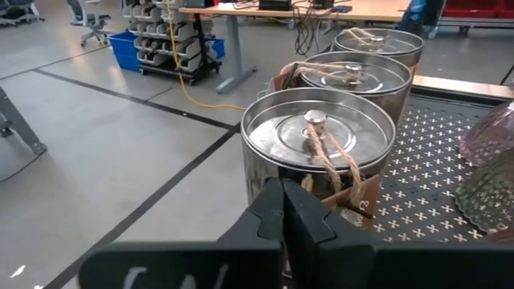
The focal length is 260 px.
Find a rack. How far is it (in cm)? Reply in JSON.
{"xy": [147, 12], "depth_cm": 265.6}
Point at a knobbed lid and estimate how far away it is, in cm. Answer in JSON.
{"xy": [277, 116], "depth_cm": 13.8}
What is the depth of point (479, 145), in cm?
22.1
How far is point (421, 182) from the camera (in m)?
0.214
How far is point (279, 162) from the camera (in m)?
0.111
